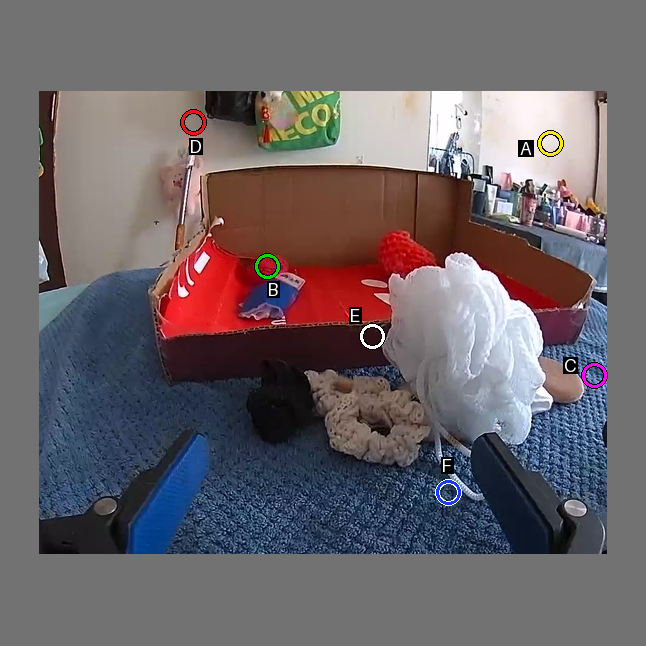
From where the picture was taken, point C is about 21.5 cm away.
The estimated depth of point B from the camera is 37.4 cm.
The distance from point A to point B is 199.5 cm.
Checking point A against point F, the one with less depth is point F.
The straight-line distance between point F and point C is 19.6 cm.
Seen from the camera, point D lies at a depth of 114.4 cm.
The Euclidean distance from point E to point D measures 137.8 cm.
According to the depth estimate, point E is 20.9 cm from the camera.
